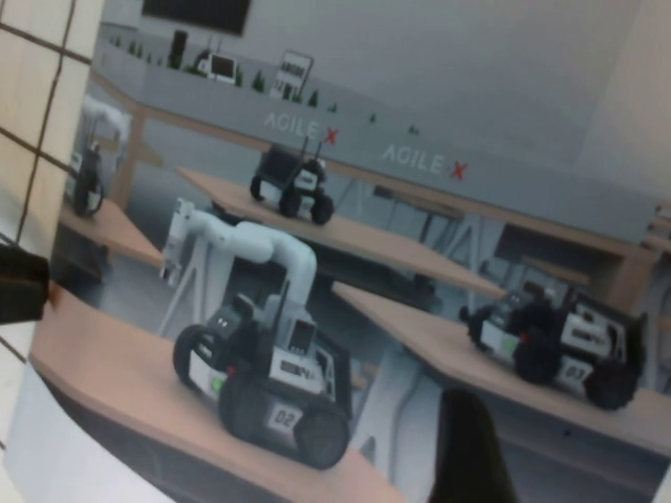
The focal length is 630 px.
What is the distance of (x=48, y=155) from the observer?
0.829 ft

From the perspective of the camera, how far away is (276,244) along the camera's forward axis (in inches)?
7.05

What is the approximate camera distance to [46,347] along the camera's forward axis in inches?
9.30

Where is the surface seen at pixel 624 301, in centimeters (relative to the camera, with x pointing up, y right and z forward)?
(-0.8, 6.1, 13.5)

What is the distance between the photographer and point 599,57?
13.8 cm

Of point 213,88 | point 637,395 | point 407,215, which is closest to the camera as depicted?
point 637,395

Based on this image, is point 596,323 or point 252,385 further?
point 252,385

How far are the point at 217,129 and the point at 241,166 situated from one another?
15mm

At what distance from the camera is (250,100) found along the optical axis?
18.4 cm

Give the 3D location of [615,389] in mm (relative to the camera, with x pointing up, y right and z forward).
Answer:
(-26, 60, 136)

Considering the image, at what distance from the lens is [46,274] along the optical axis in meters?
0.24

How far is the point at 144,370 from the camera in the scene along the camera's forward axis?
207 mm

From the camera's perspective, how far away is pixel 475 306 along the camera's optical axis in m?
0.15

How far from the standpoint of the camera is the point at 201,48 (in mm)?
191

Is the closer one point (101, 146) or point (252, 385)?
point (252, 385)

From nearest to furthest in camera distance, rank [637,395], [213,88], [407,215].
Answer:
[637,395], [407,215], [213,88]

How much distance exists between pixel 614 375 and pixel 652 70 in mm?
64

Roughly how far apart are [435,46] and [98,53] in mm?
129

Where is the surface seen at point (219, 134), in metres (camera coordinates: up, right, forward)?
(0.039, -0.034, 0.189)

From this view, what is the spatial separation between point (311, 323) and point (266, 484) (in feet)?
0.16

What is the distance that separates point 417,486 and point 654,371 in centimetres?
6.2

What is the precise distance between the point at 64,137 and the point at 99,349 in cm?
8.6

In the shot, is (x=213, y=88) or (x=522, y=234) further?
(x=213, y=88)
